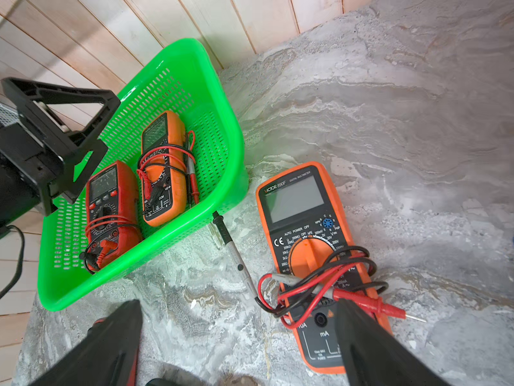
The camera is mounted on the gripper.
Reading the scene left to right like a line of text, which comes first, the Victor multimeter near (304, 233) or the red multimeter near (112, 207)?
The red multimeter.
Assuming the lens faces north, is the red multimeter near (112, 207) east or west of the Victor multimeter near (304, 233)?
West.
